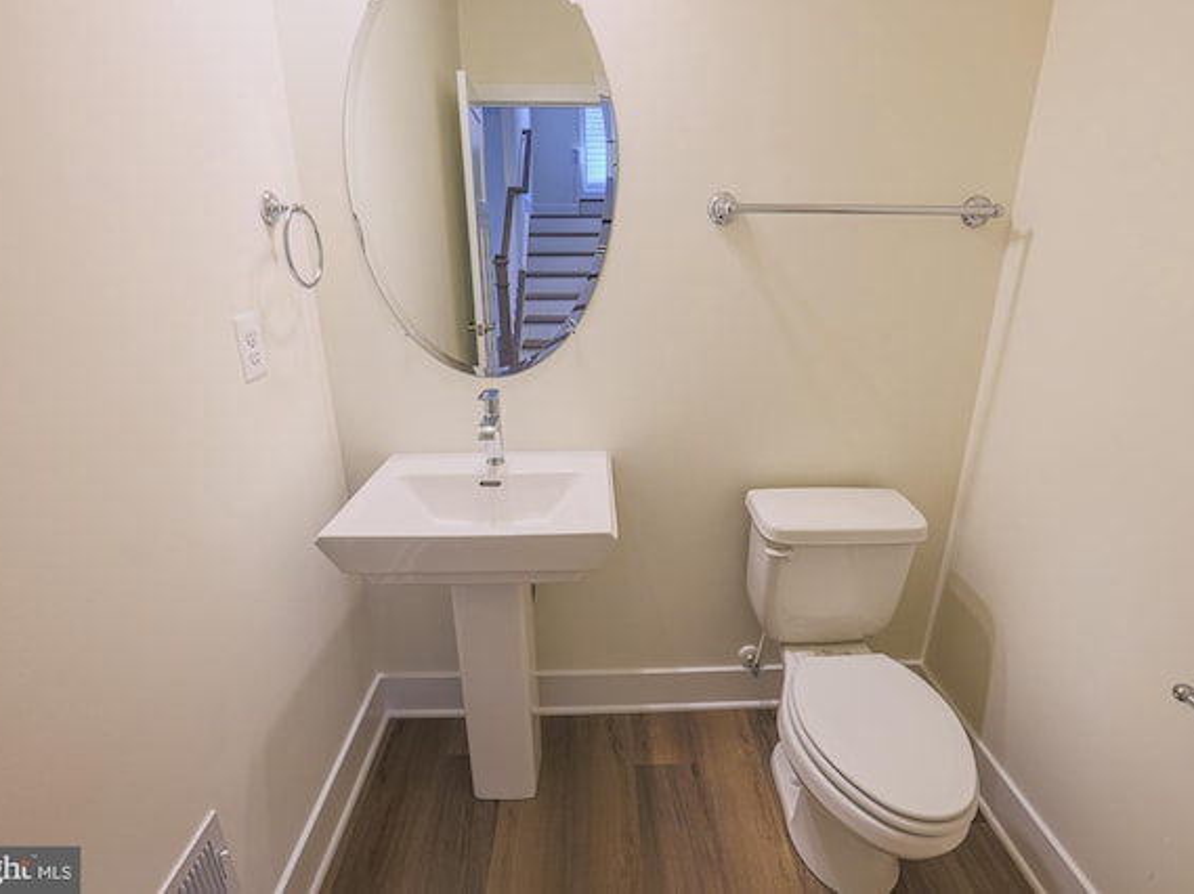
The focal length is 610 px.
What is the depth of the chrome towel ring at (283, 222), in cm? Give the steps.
Edge pixels: (267, 190), (316, 287)
True size ~ 21.7 cm
Apparent size = sqrt((316 - 267)**2 + (287 - 190)**2) = 109 px
Depth = focal length * true size / apparent size = 610 * 21.7 / 109 = 121.4 cm
